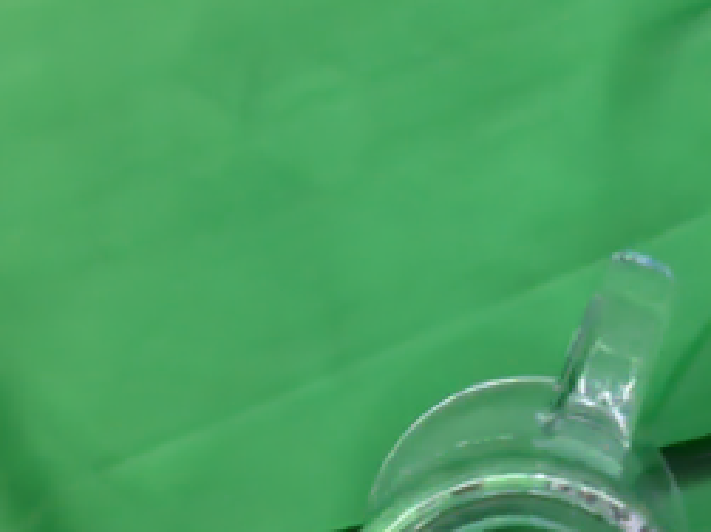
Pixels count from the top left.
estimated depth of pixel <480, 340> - 37.3 cm
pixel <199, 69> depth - 35.6 cm
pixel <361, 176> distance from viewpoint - 36.3 cm
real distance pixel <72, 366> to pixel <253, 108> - 8.8 cm
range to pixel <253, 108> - 35.9 cm
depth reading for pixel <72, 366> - 37.4 cm
